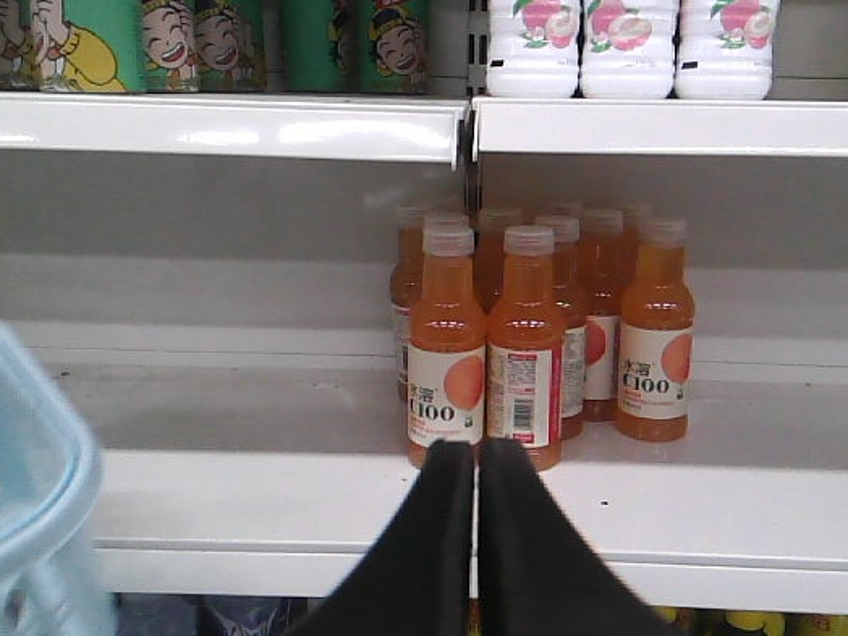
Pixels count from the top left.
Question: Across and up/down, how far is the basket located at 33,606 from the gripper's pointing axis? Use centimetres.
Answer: left: 16.6 cm, down: 15.0 cm

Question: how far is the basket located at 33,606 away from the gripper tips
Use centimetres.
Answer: 26.7 cm

